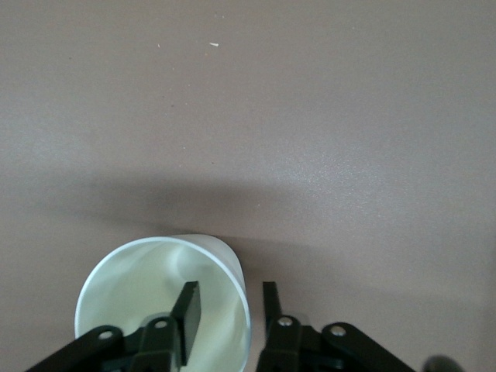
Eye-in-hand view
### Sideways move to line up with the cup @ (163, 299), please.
Left by 0.042 metres

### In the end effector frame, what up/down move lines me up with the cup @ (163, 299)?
Down by 0.012 metres

